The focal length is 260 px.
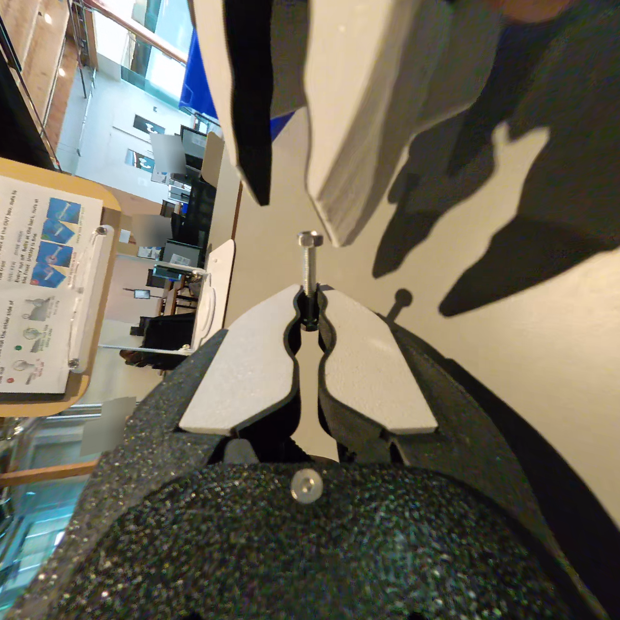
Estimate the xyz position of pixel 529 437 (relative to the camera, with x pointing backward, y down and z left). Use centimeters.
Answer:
(-8.6, 4.2, -7.3)

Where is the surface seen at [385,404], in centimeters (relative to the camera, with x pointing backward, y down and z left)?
(-7.0, 2.6, -2.0)

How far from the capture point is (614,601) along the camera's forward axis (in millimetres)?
67

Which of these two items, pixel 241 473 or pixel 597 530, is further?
pixel 597 530

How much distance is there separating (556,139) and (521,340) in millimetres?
73

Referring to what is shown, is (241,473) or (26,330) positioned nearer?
(241,473)

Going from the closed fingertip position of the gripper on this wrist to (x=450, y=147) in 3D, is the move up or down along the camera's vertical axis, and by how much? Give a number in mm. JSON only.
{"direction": "up", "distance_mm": 69}

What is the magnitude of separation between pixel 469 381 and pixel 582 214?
0.067m

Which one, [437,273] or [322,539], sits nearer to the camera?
[322,539]

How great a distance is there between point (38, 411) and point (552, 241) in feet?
1.788

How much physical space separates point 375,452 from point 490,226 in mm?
101

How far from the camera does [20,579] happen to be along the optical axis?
173.32 inches

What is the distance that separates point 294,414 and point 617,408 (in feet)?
0.295

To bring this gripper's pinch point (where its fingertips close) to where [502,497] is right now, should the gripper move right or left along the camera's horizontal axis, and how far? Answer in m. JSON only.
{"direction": "right", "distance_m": 0.039}

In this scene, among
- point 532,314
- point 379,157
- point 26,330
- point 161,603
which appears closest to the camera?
point 161,603

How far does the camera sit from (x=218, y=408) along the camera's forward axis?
0.068 metres

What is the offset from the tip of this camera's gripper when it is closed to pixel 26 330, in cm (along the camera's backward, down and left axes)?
(-20.4, 3.7, 37.9)

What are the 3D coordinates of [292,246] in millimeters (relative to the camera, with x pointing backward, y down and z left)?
(-240, -58, 16)

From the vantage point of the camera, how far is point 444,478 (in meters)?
0.055

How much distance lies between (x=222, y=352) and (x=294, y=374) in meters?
0.026

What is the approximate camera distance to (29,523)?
15.538 feet

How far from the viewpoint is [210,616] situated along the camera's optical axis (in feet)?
0.119

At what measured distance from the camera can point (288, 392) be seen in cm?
7.3

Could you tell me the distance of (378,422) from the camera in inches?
2.58

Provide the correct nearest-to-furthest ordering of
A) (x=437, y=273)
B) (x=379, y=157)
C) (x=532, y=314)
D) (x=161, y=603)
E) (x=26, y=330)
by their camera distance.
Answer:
(x=161, y=603)
(x=379, y=157)
(x=532, y=314)
(x=437, y=273)
(x=26, y=330)

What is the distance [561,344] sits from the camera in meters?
0.084

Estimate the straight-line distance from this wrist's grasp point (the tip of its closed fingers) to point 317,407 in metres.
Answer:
0.082
